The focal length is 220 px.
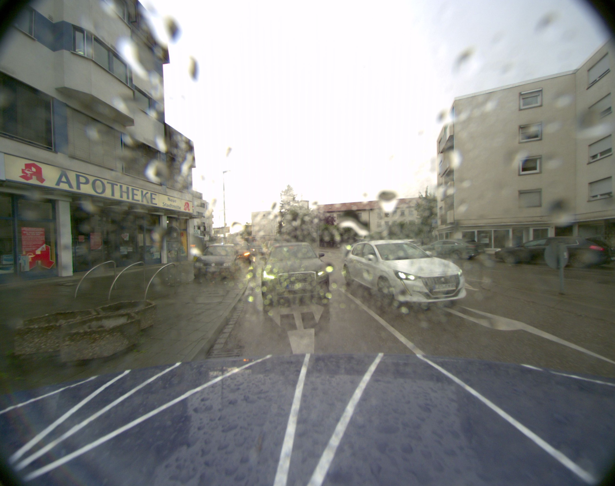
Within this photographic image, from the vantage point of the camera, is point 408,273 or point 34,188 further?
point 34,188

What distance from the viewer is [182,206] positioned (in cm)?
1482

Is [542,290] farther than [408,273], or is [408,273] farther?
[542,290]

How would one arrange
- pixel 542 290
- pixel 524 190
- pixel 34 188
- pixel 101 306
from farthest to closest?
pixel 524 190 → pixel 34 188 → pixel 542 290 → pixel 101 306

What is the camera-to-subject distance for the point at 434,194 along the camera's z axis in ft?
115

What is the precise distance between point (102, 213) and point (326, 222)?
4378cm

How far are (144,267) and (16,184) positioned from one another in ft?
19.9

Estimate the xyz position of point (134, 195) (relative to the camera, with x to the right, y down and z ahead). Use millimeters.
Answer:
(-9184, -2641, 11402)

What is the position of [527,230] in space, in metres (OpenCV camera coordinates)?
(19.00, -1.28, 18.74)

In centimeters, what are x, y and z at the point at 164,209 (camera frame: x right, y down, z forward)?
(-890, -218, 1329)

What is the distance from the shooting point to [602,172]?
14.9 meters

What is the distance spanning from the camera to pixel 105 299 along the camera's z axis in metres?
5.35

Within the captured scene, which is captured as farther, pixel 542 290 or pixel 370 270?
pixel 542 290

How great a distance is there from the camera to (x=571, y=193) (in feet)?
56.6

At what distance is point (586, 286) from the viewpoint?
6.98 meters

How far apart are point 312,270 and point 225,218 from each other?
17266mm

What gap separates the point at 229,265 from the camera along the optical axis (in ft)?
29.3

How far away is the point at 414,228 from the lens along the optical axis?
3594 cm

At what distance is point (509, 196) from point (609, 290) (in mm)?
15812

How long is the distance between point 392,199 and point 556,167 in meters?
41.9

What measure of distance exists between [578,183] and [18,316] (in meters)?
30.6

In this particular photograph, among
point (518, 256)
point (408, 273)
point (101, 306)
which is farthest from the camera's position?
point (518, 256)

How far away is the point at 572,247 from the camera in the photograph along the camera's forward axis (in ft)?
33.2
